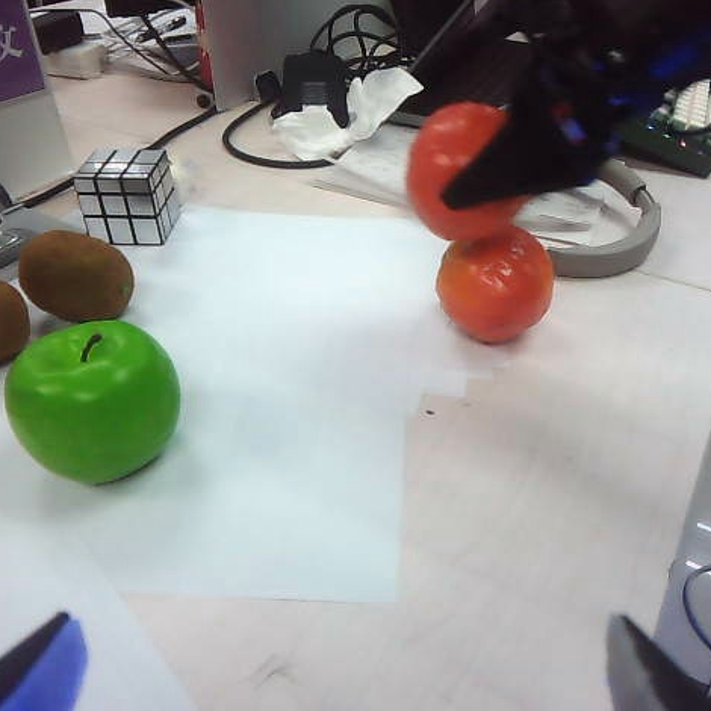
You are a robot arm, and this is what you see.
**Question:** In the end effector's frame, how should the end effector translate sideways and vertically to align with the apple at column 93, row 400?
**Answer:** Left: 14.0 cm, down: 9.8 cm

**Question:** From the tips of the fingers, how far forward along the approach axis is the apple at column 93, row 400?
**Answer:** Approx. 20.4 cm

